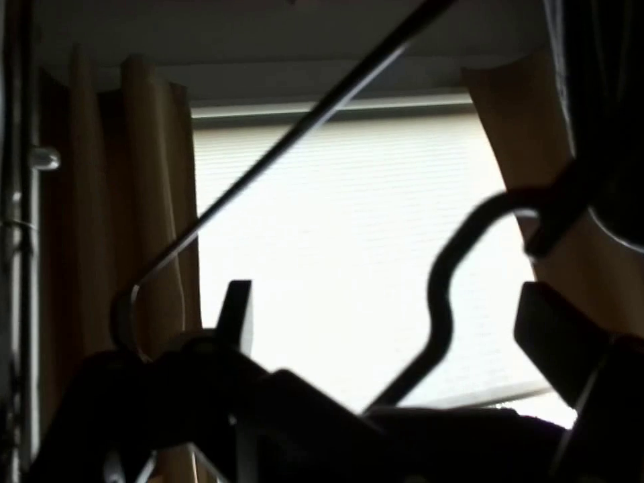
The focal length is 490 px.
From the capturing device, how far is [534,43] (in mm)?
1710

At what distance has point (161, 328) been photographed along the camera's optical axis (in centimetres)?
107.0

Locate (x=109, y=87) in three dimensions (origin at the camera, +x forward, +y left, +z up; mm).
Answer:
(1350, 599, 433)

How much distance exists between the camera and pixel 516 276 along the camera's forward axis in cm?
142.3

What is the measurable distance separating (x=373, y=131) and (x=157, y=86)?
2.055ft

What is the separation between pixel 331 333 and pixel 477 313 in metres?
0.414

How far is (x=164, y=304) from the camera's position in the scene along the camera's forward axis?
3.548 feet

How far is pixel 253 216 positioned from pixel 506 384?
2.637ft

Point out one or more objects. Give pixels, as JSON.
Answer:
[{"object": "hanger", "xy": [287, 142]}]

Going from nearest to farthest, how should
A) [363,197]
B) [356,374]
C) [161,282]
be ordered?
1. [161,282]
2. [356,374]
3. [363,197]

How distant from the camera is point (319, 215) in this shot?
53.74 inches

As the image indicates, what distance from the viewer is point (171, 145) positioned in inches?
49.01

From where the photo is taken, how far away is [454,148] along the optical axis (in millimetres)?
1513

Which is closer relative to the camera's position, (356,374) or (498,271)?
(356,374)

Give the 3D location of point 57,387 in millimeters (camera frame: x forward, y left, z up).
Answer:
(1070, 595, -329)

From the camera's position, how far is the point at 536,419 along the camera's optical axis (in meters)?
0.098

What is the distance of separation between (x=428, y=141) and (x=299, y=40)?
51.0 cm

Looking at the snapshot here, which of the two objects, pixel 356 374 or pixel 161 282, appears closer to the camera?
pixel 161 282
